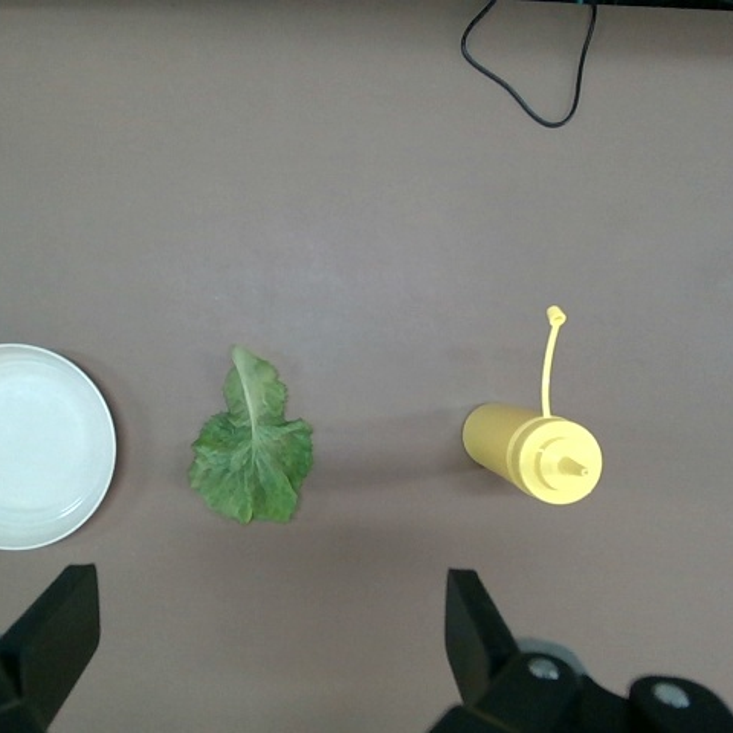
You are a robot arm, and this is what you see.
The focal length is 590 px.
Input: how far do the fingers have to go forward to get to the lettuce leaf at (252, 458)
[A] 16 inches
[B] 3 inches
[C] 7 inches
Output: A
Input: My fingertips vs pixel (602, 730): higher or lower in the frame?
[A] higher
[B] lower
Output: A
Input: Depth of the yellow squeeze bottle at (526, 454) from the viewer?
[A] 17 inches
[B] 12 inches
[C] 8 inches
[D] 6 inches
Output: A
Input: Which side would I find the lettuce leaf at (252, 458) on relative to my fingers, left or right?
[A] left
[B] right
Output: A
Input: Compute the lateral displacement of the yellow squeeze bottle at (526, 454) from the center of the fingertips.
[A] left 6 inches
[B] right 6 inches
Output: B
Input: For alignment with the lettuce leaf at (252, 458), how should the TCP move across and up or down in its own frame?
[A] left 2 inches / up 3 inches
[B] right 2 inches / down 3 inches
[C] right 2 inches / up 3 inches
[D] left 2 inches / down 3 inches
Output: D
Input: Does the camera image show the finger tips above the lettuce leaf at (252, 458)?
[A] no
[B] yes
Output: A
